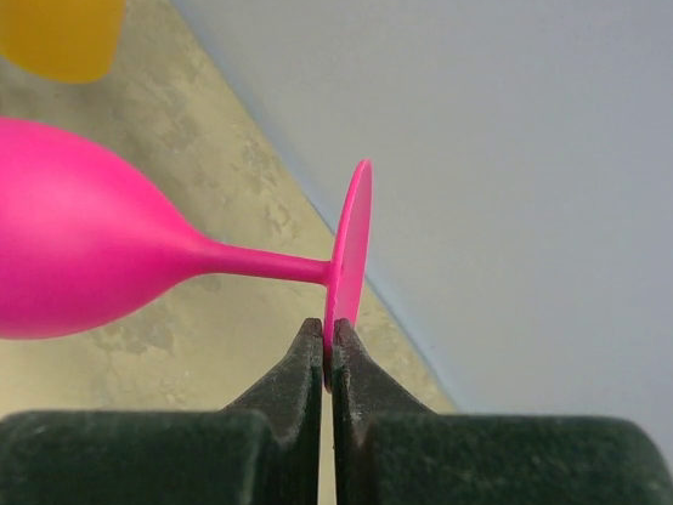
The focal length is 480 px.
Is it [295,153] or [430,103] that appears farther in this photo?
[295,153]

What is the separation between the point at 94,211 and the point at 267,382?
0.087 metres

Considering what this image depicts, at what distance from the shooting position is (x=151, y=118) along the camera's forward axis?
0.544 m

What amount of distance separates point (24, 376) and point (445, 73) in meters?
0.477

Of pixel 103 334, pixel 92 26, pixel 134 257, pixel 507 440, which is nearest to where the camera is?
pixel 507 440

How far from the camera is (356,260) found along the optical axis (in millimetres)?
175

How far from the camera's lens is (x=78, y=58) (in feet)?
0.993

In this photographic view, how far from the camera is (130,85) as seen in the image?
54.1 cm

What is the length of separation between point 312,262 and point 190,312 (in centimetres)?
38.2

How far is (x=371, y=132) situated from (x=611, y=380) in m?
0.406

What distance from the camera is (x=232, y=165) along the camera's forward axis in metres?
0.590

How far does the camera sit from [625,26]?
0.383 meters

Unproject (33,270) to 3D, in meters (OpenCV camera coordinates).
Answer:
(-0.090, 0.005, 0.139)

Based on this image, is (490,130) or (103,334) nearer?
(103,334)

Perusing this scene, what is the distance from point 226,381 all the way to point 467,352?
0.337m

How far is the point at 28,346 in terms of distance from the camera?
0.405 meters

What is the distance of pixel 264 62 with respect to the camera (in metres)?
0.589

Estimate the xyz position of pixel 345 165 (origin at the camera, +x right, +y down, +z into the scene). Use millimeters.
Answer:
(11, -108, 604)

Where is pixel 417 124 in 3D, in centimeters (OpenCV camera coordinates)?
(8.7, -13.8, 52.3)

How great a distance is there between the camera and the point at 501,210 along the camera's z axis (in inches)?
20.56

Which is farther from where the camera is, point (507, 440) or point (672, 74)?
point (672, 74)

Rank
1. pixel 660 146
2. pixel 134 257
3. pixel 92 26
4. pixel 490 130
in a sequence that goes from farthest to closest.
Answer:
pixel 490 130
pixel 660 146
pixel 92 26
pixel 134 257

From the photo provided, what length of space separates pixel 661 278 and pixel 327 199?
1.275 ft
